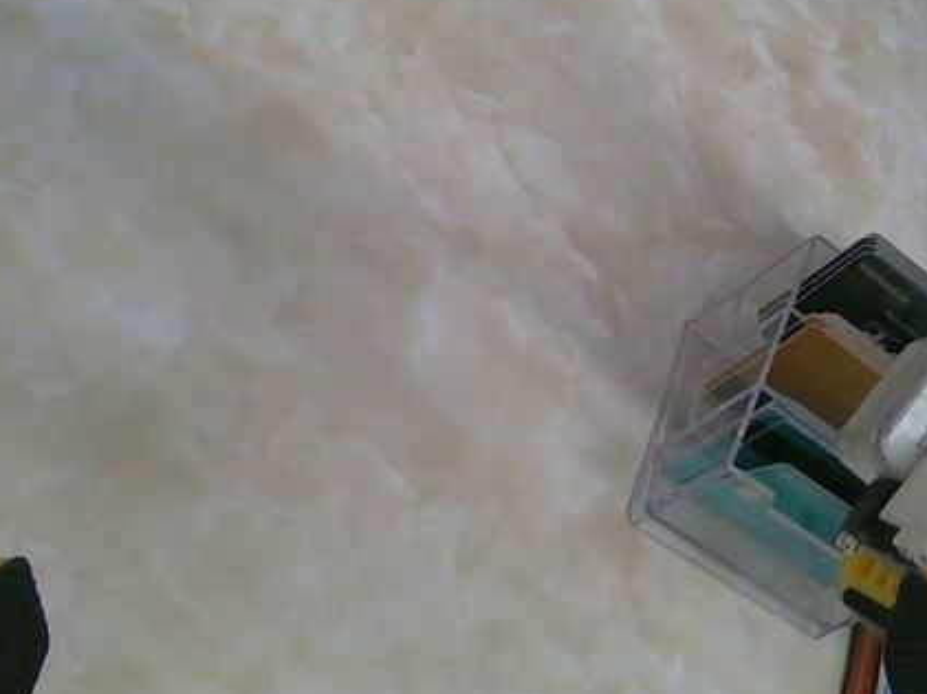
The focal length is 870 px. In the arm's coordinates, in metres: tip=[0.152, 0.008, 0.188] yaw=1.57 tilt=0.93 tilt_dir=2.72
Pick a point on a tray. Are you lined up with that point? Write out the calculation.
Tray: pixel (760, 461)
Where the gripper would land if lowered straight down: (154, 617)
Error right in the image ≈ 0.197 m
Error up in the image ≈ 0.054 m
Image right, in the arm's axes = (cos(yaw), sin(yaw)) = (cos(1.57), sin(1.57)) = (0.001, 1.000)
Image up, in the arm's axes = (-sin(yaw), cos(yaw)) = (-1.000, 0.001)
Move = error right × image right + error up × image up = 0.197 × (0.001, 1.000) + 0.054 × (-1.000, 0.001) = (-0.054, 0.197) m
Target = tip + move = (0.152, 0.008) + (-0.054, 0.197) = (0.098, 0.205) m
Distance to move = √((-0.054)² + 0.197²) = 0.204 m
Lined up (within 0.02 m)? 0.204 ≥ 0.02, so no
